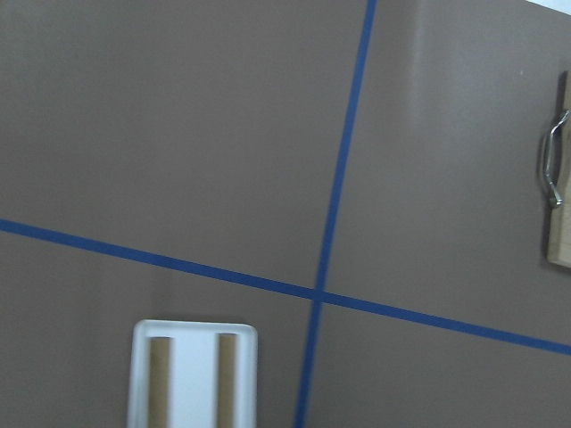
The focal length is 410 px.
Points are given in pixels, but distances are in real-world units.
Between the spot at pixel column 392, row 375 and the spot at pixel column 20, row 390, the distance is 331 millimetres.
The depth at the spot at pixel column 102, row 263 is 377 millimetres.
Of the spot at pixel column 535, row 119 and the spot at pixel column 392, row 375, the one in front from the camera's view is the spot at pixel column 392, row 375.
